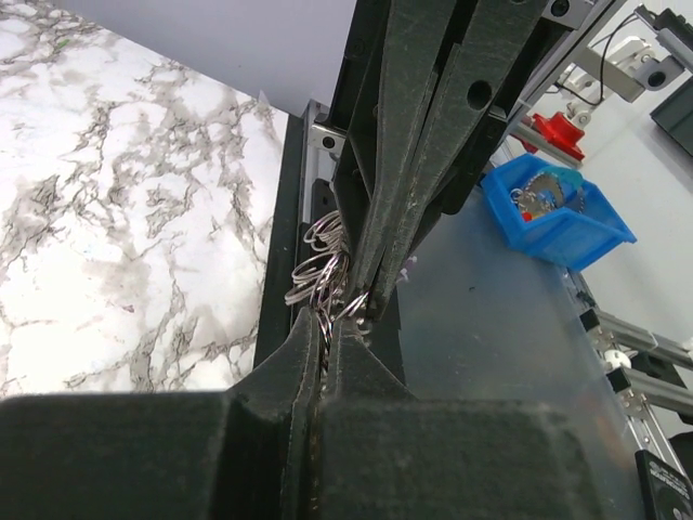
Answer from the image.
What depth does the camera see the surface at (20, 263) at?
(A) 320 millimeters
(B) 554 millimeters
A

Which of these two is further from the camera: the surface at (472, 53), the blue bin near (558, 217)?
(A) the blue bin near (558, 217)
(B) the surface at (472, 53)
A

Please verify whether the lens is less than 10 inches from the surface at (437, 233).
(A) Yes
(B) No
B

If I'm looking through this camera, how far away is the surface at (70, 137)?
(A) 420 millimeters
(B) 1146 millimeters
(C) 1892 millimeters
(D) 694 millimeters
A

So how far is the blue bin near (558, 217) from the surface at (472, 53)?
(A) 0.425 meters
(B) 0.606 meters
B

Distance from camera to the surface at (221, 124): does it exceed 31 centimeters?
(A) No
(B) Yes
B

